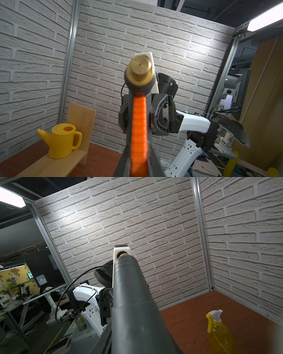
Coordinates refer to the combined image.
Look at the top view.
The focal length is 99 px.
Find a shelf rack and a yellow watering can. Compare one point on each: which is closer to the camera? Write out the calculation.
Shelf rack: at (81, 119), depth ~ 51.3 cm
Yellow watering can: at (61, 140), depth ~ 44.8 cm
Comparison: 44.8 < 51.3
Closer: yellow watering can
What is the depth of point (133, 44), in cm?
65.1
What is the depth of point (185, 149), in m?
0.439
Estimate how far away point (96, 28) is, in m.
0.666
